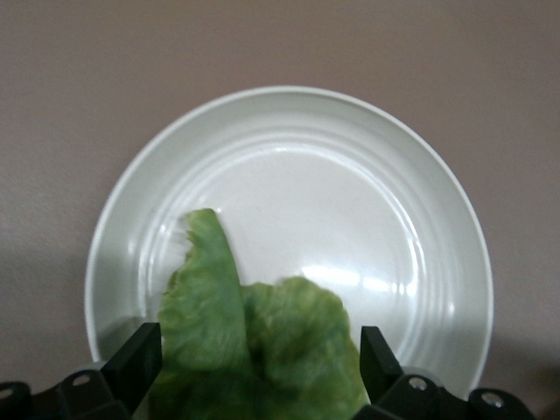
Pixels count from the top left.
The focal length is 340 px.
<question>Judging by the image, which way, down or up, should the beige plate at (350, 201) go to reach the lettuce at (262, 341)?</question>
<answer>Down.</answer>
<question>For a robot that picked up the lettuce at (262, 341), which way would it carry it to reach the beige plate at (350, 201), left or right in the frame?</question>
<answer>Right.</answer>
